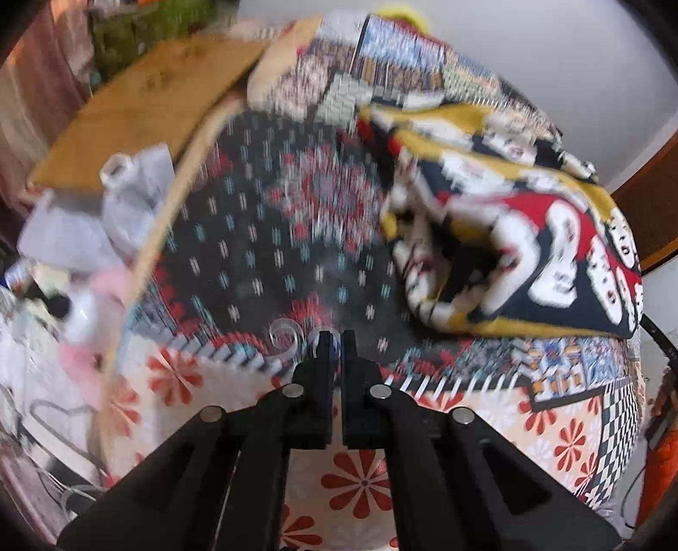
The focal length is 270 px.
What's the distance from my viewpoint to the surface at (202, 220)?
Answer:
16.6 cm
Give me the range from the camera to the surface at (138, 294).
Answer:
13.7 cm
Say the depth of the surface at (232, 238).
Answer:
16.5 cm
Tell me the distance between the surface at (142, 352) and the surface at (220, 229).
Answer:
9.6 cm
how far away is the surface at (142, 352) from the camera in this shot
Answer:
11.8 cm
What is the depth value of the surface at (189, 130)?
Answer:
28.9 cm
